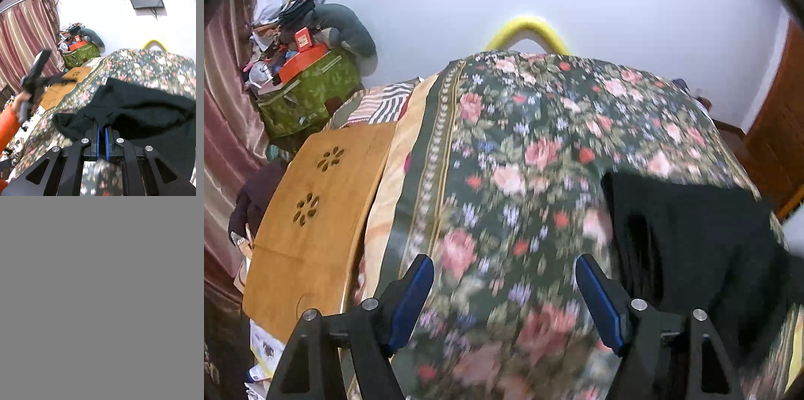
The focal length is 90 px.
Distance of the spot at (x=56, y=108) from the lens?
45.0 cm
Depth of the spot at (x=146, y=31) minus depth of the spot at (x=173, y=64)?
50.9 cm
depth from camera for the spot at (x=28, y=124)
67.2 cm
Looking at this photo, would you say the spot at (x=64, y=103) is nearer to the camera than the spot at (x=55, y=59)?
yes
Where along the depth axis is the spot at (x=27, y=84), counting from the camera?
17.8 cm
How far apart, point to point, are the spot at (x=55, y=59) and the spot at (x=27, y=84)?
170.2 cm
